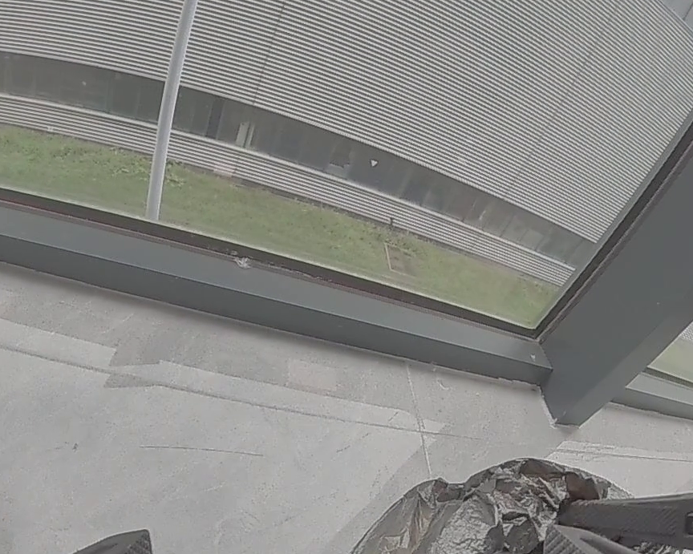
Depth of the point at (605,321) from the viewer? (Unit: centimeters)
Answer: Somewhere near 56.8 centimeters.
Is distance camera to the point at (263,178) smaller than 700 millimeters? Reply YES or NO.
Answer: YES
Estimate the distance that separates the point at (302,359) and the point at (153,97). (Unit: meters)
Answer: That's roughly 0.362 meters.
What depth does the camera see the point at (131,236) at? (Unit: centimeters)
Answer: Its depth is about 50.6 centimeters.
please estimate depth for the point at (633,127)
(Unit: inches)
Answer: Close to 19.4 inches.
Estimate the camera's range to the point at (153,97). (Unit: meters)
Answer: The camera is 0.438 meters from the point at (153,97).
